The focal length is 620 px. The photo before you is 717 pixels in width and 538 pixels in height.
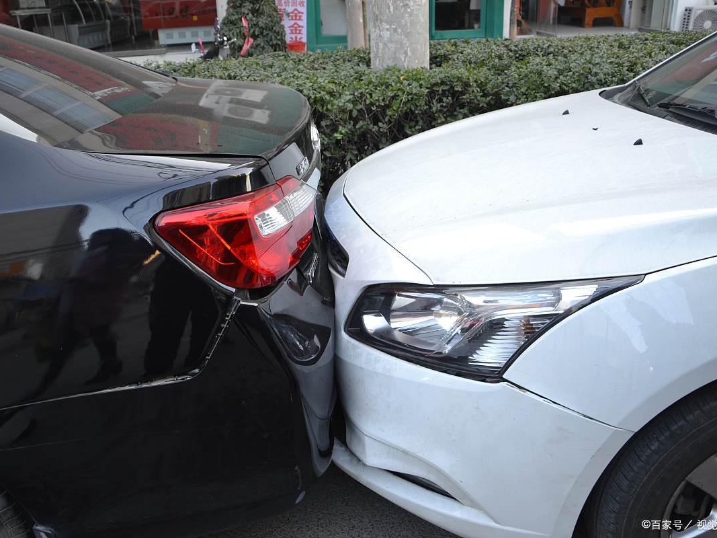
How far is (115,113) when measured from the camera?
1838 mm

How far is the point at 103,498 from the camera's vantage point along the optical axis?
1.53 meters

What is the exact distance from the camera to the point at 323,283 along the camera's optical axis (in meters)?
1.85

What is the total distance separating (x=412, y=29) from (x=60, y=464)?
4.45m

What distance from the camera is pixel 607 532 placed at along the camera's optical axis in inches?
65.8

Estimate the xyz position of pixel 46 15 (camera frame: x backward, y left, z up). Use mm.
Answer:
(-10582, 5424, 4403)

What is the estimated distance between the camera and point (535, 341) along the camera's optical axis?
1.50m

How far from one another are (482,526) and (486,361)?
1.52 feet

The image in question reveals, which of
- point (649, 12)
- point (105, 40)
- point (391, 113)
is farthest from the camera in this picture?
point (649, 12)

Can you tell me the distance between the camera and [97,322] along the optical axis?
1.42 m

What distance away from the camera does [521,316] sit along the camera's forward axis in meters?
1.53

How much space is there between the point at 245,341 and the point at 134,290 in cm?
29

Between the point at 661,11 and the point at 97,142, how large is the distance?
15.2 m

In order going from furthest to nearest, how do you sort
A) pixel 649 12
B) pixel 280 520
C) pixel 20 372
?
pixel 649 12 > pixel 280 520 > pixel 20 372

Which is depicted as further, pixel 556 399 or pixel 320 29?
pixel 320 29

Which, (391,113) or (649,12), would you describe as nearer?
(391,113)

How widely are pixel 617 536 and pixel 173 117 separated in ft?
5.70

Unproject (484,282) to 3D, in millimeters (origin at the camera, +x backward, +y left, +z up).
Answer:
(-1574, -318, -35)

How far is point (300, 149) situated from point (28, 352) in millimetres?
974

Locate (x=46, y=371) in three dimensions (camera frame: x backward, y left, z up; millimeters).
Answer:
(-1411, 724, -237)

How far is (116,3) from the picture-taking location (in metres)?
11.0

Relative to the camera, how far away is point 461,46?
6.59 m

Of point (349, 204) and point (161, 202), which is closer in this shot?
point (161, 202)
